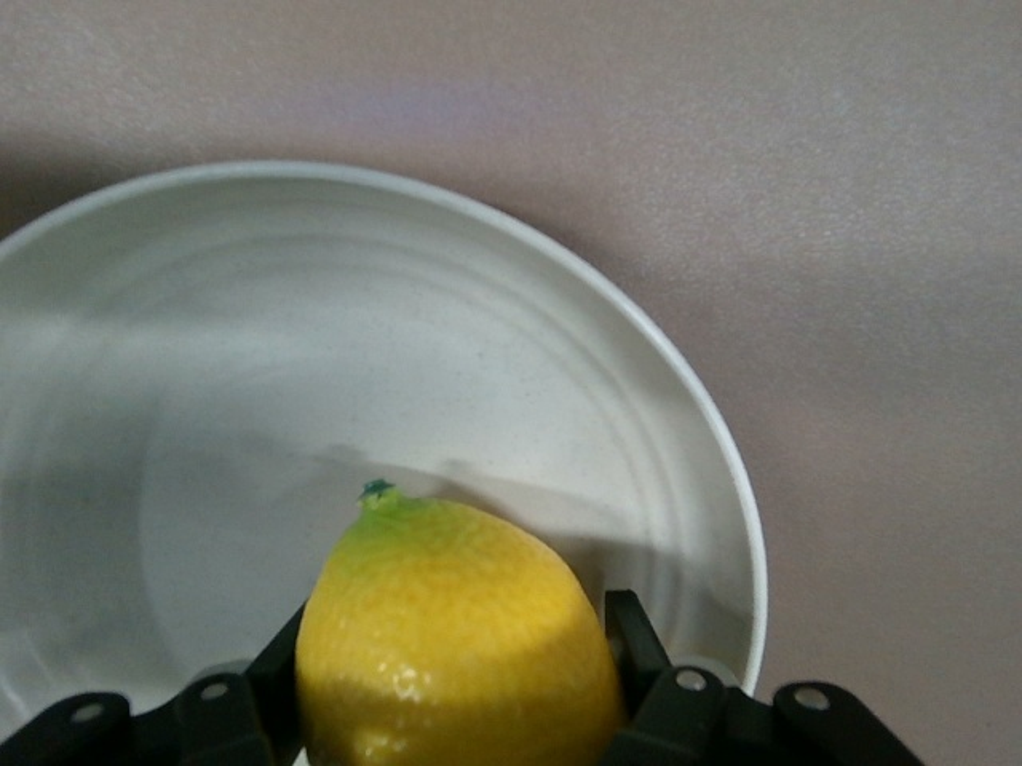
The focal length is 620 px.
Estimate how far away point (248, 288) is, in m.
0.13
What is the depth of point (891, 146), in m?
0.13
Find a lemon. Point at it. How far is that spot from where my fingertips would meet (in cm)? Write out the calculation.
Where the fingertips would meet: pixel (474, 610), depth ≈ 16.4 cm
Lemon: pixel (452, 650), depth ≈ 10.5 cm
Ahead = object depth - fingertip depth = 10.5 - 16.4 = -5.9 cm
Right of the fingertips ≈ 0.0 cm
Down from the fingertips ≈ -1.4 cm
Distance = sqrt(ahead^2 + right^2 + down^2) = sqrt((-5.9)^2 + 0.0^2 + (-1.4)^2) = 6.1 cm
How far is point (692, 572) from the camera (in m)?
0.14
